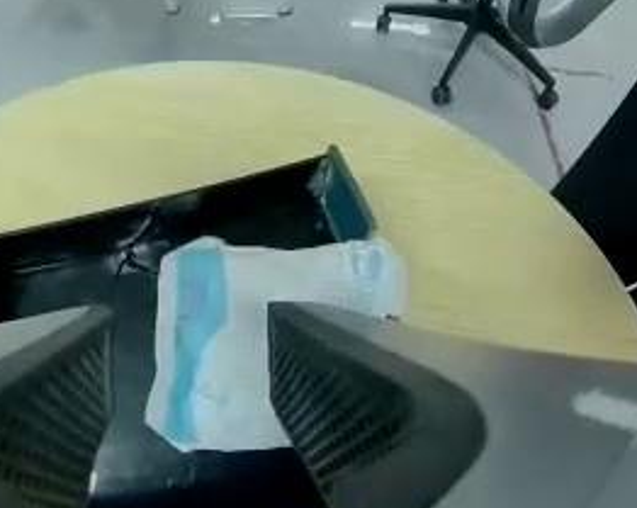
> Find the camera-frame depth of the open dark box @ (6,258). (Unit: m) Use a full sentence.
From where the picture was taken, the open dark box @ (6,258) is about 0.143 m away.
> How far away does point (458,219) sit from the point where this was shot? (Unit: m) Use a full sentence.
The range from the camera to point (458,219) is 0.215 m.
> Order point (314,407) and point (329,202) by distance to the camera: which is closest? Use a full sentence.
The nearer to the camera, of point (314,407) and point (329,202), is point (314,407).
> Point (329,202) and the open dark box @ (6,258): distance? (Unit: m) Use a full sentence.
The vector from point (329,202) to the open dark box @ (6,258) has a length of 0.167 m.
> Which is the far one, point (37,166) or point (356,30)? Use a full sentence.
From the camera's viewpoint, the farther of point (37,166) and point (356,30) is point (356,30).
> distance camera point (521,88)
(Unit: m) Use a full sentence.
By my estimate, point (521,88) is 1.243 m from the camera.
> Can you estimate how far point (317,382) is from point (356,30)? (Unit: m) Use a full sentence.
The distance of point (356,30) from point (317,382) is about 1.487 m.
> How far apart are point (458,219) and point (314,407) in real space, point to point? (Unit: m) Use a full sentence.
The Euclidean distance from point (458,219) to point (314,407) measures 0.153 m.
